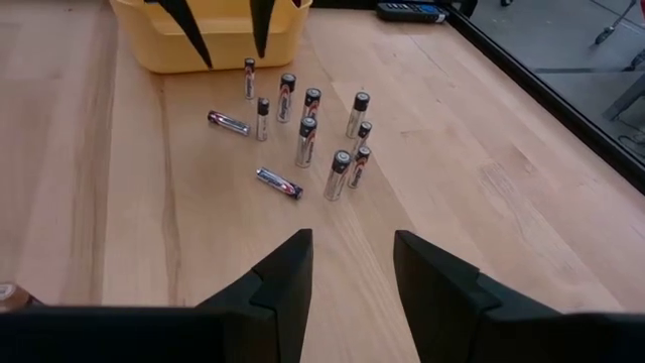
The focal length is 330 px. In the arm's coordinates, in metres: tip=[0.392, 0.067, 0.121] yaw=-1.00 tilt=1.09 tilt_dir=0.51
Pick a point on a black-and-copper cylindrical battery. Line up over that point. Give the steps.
Black-and-copper cylindrical battery: pixel (361, 100)
Where the gripper would land: (318, 347)
Offset right in the image: about 0.032 m
Offset up in the image: about 0.203 m
Image right, in the arm's axes = (cos(yaw), sin(yaw)) = (cos(-1.00), sin(-1.00)) = (0.540, -0.841)
Image up, in the arm's axes = (-sin(yaw), cos(yaw)) = (0.841, 0.540)
Move = offset right * image right + offset up * image up = 0.032 * (0.540, -0.841) + 0.203 * (0.841, 0.540) = (0.188, 0.083) m
New position = tip + move = (0.392, 0.067) + (0.188, 0.083) = (0.580, 0.150) m
Length of the move = sqrt(0.188^2 + 0.083^2) = 0.206 m
Lined up before moving (within 0.02 m)? 0.206 >= 0.02, so no
